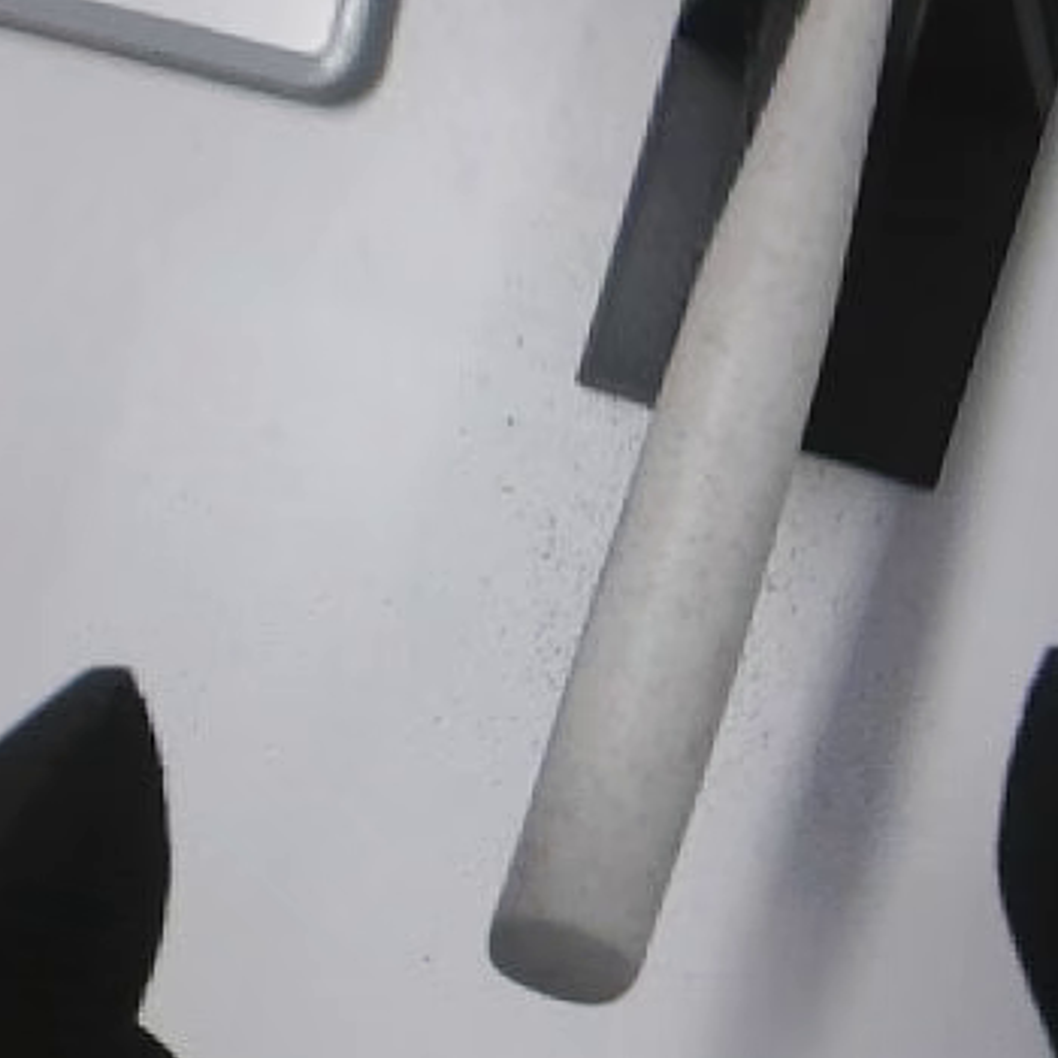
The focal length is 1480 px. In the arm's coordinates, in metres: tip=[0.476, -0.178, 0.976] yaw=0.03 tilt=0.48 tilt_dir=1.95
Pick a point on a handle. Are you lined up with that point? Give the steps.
Handle: at (705, 494)
Spot straight below the gripper: (656, 697)
Gap right in the image ~ 0.006 m
Gap up in the image ~ 0.023 m
Image right, in the arm's axes = (cos(yaw), sin(yaw)) = (cos(0.03), sin(0.03)) = (1.000, 0.030)
Image up, in the arm's axes = (-sin(yaw), cos(yaw)) = (-0.030, 1.000)
Move = gap right * image right + gap up * image up = 0.006 * (1.000, 0.030) + 0.023 * (-0.030, 1.000) = (0.005, 0.023) m
New position = tip + move = (0.476, -0.178) + (0.005, 0.023) = (0.481, -0.155) m
Distance to move = sqrt(0.005**2 + 0.023**2) = 0.024 m
Lined up (within 0.02 m)? 0.024 >= 0.02, so no
